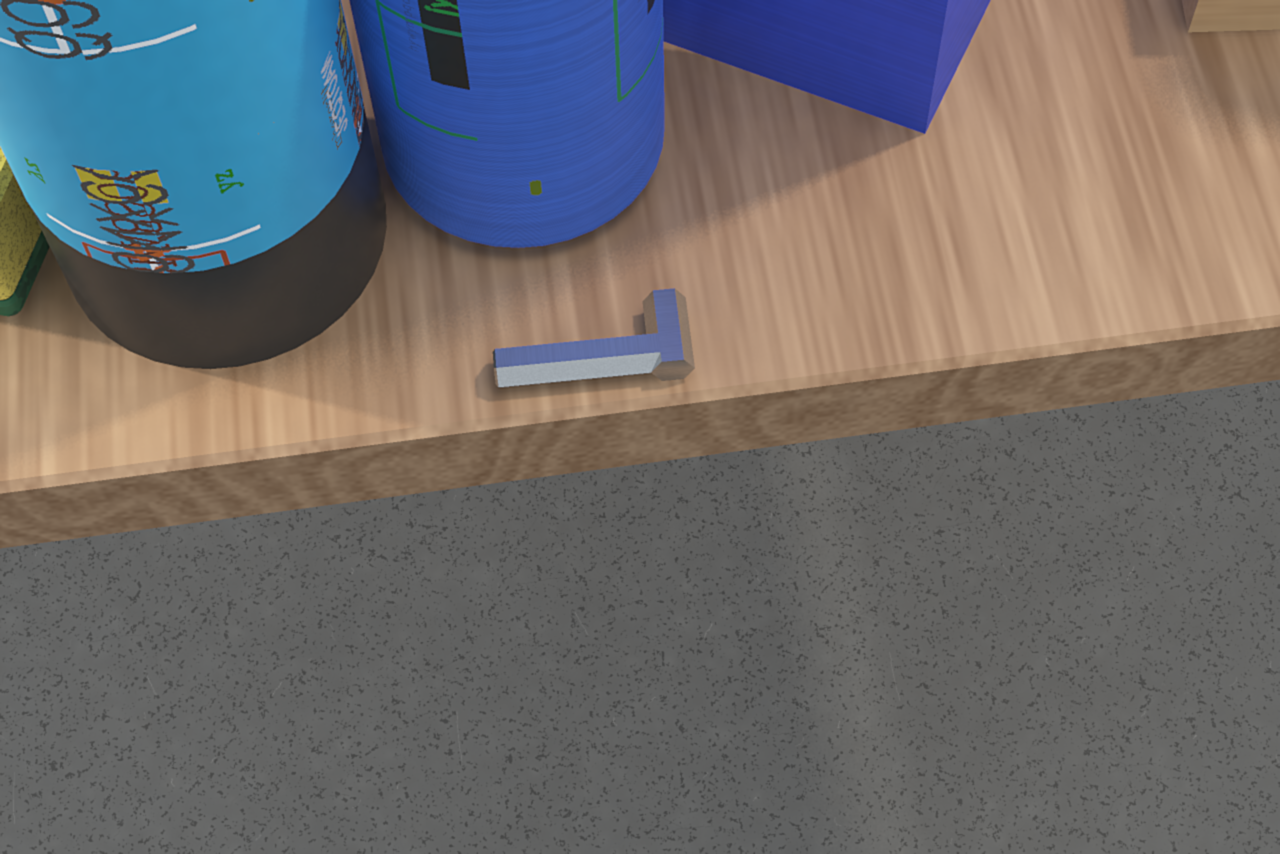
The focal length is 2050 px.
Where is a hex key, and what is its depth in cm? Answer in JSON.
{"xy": [609, 354], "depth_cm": 45.3}
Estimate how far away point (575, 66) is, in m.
0.419
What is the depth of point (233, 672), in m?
1.216
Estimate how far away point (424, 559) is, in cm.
125.0
